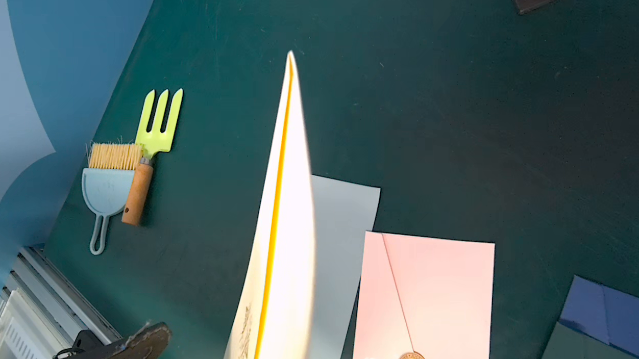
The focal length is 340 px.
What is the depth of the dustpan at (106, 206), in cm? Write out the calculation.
Actual size ~ 11.0 cm
Edge pixels: (104, 247), (108, 169)
Size in pixels = sqrt((108 - 104)**2 + (247 - 169)**2) = 78 px
Depth = focal length * actual size / size in pixels = 340 * 11.0 / 78 = 47.9 cm
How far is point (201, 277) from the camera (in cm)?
42.3
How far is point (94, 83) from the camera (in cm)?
56.9
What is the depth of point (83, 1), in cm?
51.2
